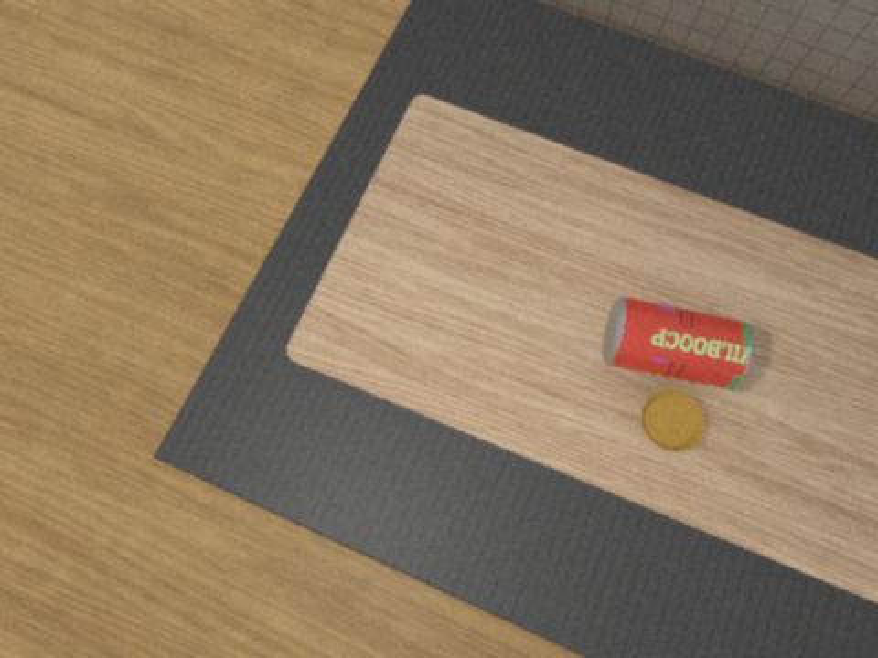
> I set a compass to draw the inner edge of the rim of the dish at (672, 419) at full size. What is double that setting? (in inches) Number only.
2.3
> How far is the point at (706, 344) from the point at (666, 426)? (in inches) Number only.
3.5
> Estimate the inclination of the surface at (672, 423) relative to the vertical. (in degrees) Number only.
90
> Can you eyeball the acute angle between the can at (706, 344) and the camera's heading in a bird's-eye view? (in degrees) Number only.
81
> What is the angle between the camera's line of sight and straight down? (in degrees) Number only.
19
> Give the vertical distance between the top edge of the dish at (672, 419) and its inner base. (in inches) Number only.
0.4
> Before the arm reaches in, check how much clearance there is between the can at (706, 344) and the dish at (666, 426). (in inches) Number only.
0.4
